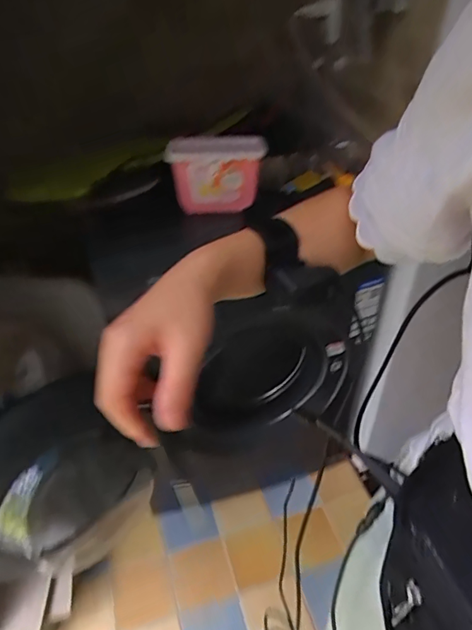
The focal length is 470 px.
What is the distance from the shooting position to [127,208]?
3.092 feet

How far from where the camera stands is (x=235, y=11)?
91.3 centimetres

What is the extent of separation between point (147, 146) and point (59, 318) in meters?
0.468

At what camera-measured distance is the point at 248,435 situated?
116.7 cm

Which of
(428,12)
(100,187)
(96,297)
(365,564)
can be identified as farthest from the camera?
(96,297)

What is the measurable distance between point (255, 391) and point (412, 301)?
437 mm

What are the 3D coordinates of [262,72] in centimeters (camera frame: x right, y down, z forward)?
(6.1, -56.4, 108.8)

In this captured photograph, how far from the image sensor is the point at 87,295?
44.80 inches

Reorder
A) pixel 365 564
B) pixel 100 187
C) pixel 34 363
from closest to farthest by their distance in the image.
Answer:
pixel 365 564 → pixel 100 187 → pixel 34 363

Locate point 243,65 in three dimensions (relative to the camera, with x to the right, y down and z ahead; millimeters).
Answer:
(18, -555, 1042)

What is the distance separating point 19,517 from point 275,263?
69.0 centimetres

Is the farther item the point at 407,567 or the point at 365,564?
the point at 365,564

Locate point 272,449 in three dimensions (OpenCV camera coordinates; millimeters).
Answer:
(94, 342, 1190)

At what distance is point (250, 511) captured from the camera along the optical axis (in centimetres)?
126.0

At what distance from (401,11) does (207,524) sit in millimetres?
1219

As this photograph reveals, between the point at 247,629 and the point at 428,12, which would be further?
the point at 247,629

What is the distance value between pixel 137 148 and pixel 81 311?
0.422 m

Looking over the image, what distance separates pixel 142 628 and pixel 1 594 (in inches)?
12.72

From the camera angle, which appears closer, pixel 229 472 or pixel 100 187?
pixel 100 187

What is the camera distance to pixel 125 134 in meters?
1.186

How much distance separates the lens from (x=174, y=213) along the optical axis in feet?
3.286

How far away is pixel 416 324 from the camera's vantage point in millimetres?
937

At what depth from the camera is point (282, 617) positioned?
715 mm
